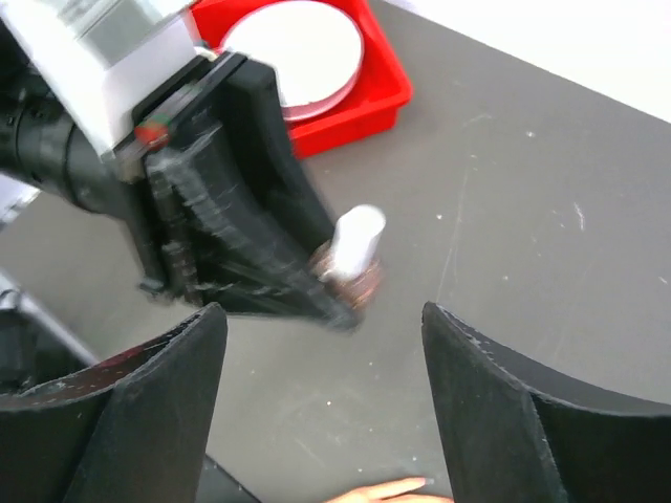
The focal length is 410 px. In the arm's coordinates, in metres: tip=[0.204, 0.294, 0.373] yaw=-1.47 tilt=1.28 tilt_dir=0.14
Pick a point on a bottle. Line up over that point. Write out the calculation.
Bottle: pixel (351, 267)
Going straight down, the gripper lands at: (357, 393)
Error right in the image ≈ 0.009 m
Error up in the image ≈ 0.025 m
Image right, in the arm's axes = (cos(yaw), sin(yaw)) = (cos(-1.47), sin(-1.47)) = (0.101, -0.995)
Image up, in the arm's axes = (-sin(yaw), cos(yaw)) = (0.995, 0.101)
Move = error right × image right + error up × image up = 0.009 × (0.101, -0.995) + 0.025 × (0.995, 0.101) = (0.026, -0.006) m
New position = tip + move = (0.204, 0.294) + (0.026, -0.006) = (0.230, 0.288) m
Distance to move = √(0.026² + (-0.006)²) = 0.027 m
Lined up already (within 0.02 m)? 0.027 ≥ 0.02, so no
